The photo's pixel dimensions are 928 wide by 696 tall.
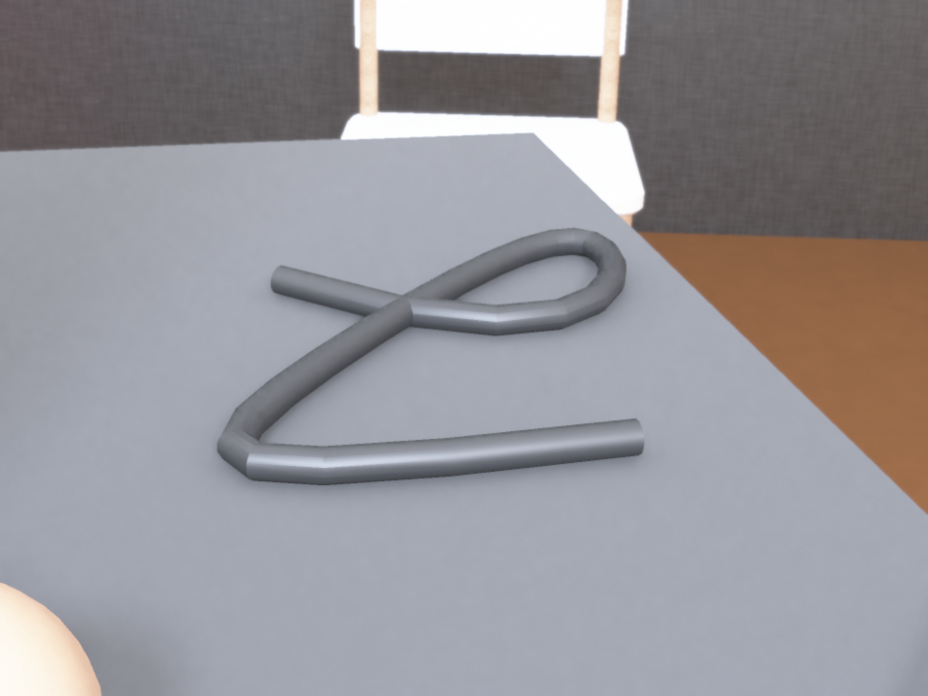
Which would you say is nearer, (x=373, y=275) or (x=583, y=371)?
(x=583, y=371)

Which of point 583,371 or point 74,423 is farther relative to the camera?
point 583,371

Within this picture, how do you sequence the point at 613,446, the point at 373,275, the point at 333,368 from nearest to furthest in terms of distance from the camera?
the point at 613,446, the point at 333,368, the point at 373,275

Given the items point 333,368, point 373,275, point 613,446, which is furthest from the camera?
point 373,275

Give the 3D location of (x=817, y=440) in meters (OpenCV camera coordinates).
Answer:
(0.063, 0.017, 0.256)

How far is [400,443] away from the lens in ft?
0.780

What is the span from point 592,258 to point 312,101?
2.860 m

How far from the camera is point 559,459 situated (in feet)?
0.797

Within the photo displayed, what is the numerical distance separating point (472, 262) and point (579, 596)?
12.5 centimetres

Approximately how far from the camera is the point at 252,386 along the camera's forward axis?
272 mm

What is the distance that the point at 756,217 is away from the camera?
319.8 cm

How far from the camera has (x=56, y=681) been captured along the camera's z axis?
0.470 ft

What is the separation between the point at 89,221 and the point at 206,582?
17.3 cm

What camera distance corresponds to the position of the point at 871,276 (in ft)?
9.796

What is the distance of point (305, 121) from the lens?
3145 mm

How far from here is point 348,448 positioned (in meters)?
0.236

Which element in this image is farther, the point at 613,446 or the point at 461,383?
the point at 461,383

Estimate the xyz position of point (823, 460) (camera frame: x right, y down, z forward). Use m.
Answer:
(0.062, 0.020, 0.249)

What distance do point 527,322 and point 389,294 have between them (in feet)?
0.098

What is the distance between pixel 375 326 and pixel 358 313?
19 millimetres

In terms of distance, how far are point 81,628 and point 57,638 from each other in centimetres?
5.2

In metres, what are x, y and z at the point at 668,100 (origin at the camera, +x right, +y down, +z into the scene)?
(0.443, -0.537, 3.100)

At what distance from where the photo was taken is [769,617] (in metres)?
0.205
